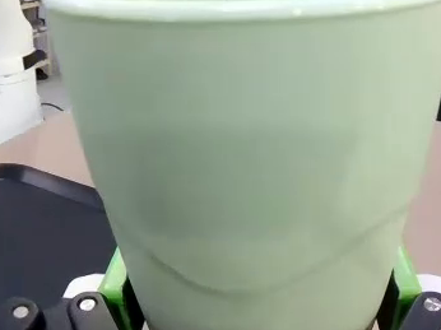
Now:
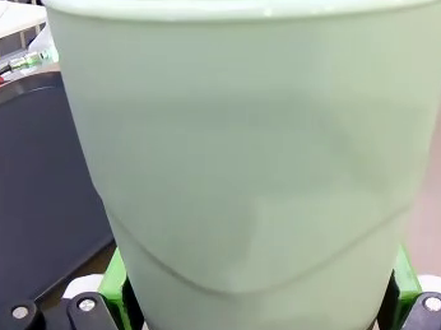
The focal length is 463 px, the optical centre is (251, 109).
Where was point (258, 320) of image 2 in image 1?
moved
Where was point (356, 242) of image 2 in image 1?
on the gripper
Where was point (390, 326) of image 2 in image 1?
on the gripper
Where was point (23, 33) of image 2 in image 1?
out of view
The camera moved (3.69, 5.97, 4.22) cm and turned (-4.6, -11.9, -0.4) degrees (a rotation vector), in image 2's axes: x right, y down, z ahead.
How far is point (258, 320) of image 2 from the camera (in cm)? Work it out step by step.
Same point in image 1: it moved, so can't triangulate
Estimated depth: about 8.4 cm
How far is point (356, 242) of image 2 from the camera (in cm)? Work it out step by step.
Same point in image 1: it moves with the camera, so can't triangulate
Estimated depth: about 7.8 cm
